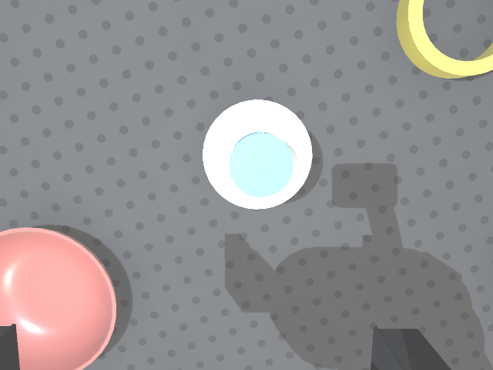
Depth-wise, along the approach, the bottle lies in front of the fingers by 0.10 m.
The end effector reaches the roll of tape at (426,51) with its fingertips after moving 0.15 m right, 0.11 m up and 0.23 m forward.
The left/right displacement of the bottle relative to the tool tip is 0.02 m right.
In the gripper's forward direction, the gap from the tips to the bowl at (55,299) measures 0.26 m.
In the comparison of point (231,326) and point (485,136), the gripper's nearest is point (231,326).
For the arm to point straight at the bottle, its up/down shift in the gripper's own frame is 0.04 m up.
